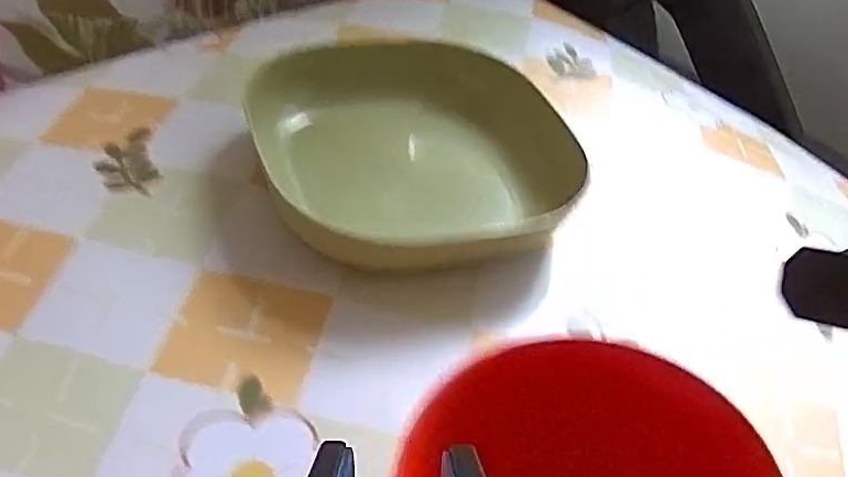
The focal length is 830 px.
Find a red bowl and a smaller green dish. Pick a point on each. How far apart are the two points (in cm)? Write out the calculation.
Red bowl: at (606, 424), depth ≈ 24.5 cm
Smaller green dish: at (404, 155), depth ≈ 40.4 cm
Offset in the image plane ≈ 11.9 cm
Depth offset = 40.4 − 24.5 = 15.9 cm
Distance = √(offset in the image plane² + depth offset²) = √(11.9² + 15.9²) = 19.9 cm
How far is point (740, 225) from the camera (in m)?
0.410
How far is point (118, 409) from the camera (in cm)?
28.5
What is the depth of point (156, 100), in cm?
41.8
